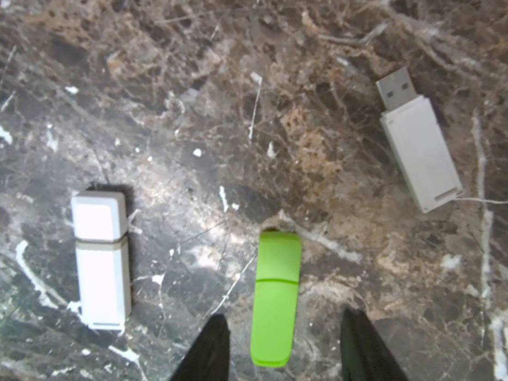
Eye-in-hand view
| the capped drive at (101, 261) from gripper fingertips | 8.2 cm. |
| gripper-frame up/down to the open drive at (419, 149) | 3.5 cm up. |
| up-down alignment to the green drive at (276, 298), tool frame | 2.3 cm down. |
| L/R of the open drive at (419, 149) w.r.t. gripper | Right. |
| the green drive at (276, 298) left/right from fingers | 0.5 cm left. |
